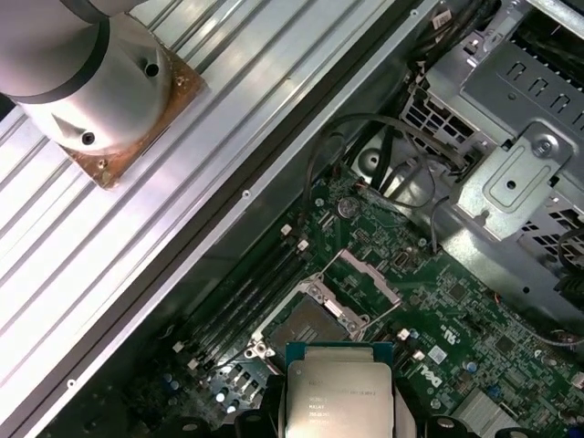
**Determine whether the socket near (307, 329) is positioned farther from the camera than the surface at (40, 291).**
No.

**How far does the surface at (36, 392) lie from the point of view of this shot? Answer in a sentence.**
In camera coordinates, the surface at (36, 392) has a depth of 191 millimetres.

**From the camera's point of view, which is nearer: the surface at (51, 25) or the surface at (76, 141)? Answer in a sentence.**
Comparing the surface at (51, 25) with the surface at (76, 141), the nearer to the camera is the surface at (51, 25).

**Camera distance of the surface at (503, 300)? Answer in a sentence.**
The z-distance from the camera to the surface at (503, 300) is 317 millimetres.

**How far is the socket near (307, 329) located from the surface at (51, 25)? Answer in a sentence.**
Taking depth into account, the socket near (307, 329) and the surface at (51, 25) are 293 millimetres apart.

